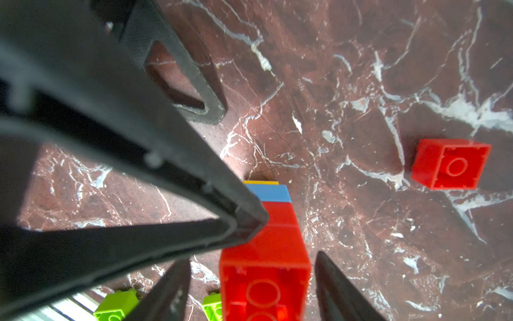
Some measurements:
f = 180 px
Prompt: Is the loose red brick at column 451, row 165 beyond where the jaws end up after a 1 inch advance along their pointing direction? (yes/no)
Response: Yes.

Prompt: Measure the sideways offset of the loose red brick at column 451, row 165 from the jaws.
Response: In the left-right direction, the loose red brick at column 451, row 165 is displaced from the claw by 5.7 inches to the right.

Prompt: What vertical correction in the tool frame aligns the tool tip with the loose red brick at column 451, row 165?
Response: In the end effector frame, the vertical misalignment between the approach axis and the loose red brick at column 451, row 165 is 0.9 inches up.

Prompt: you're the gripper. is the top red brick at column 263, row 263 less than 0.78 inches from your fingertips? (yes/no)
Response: No.

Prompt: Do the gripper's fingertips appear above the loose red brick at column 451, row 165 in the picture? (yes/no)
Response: No.

